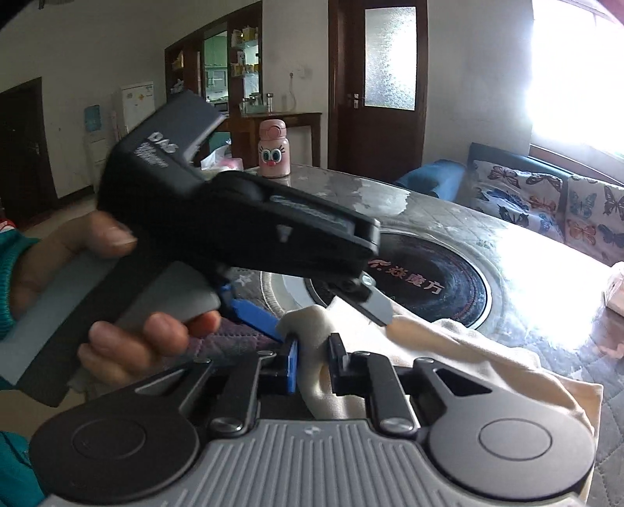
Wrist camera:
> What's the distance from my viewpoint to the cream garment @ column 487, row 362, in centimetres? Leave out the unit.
18.7
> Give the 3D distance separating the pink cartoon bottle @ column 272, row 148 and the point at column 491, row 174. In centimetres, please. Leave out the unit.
140.5
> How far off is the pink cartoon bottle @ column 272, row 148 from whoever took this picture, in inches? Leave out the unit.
26.5
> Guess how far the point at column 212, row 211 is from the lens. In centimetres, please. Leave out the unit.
12.1
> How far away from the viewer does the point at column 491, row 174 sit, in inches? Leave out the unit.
55.7
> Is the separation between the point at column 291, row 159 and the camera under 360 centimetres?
Yes
